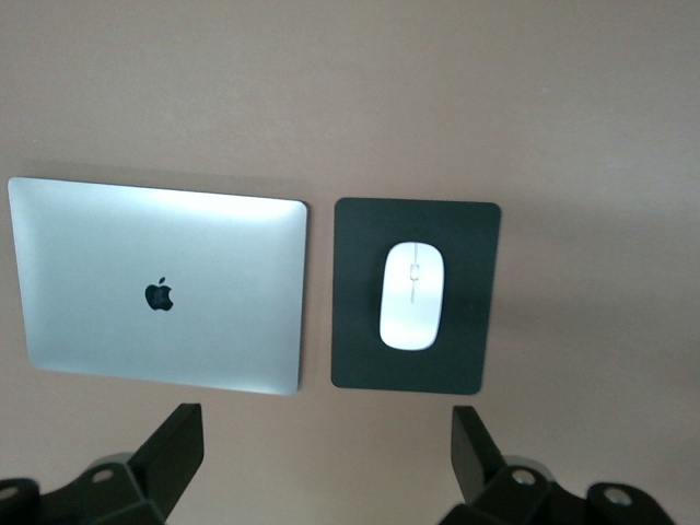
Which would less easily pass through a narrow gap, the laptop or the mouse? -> the laptop
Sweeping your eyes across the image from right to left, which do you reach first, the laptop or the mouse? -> the mouse
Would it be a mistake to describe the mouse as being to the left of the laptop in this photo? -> yes
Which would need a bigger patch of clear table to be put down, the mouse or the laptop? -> the laptop
